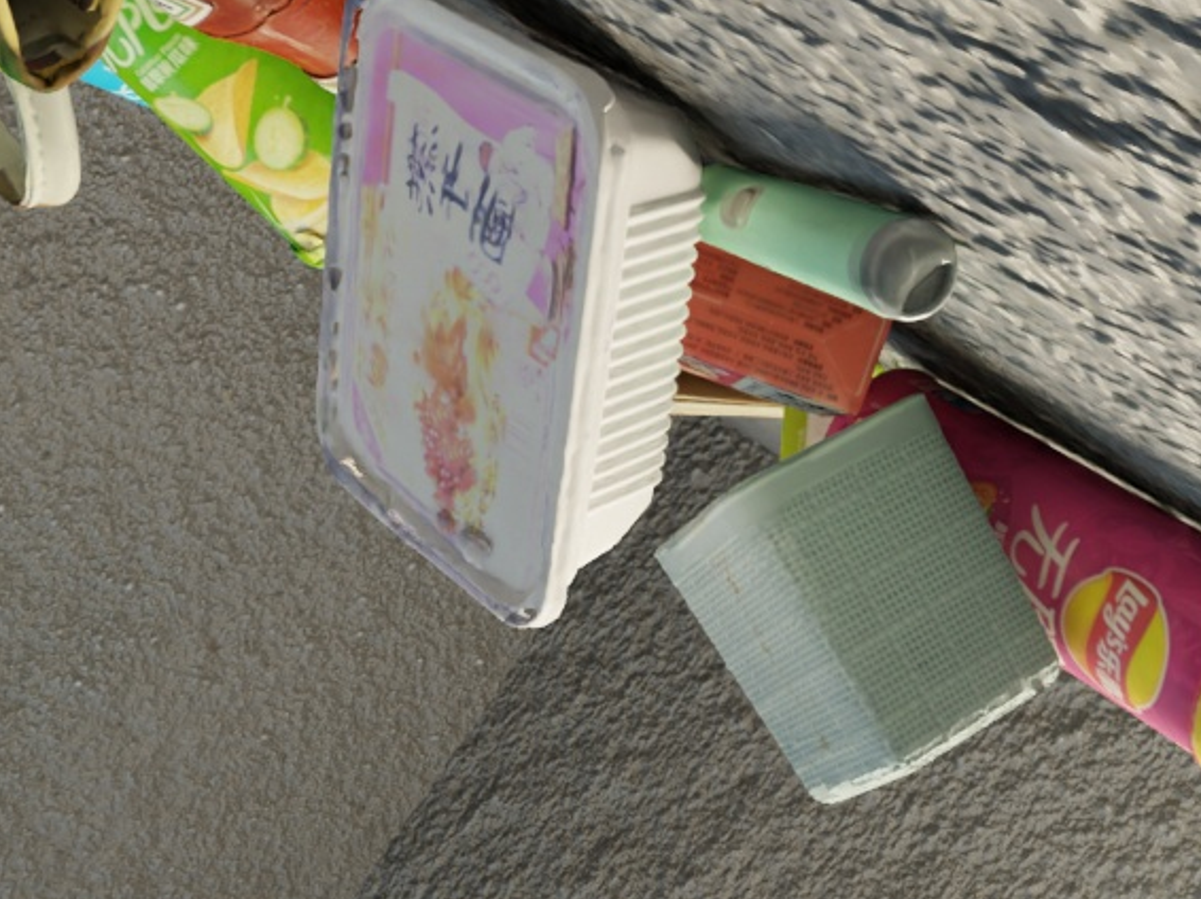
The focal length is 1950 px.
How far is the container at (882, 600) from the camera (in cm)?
68.6
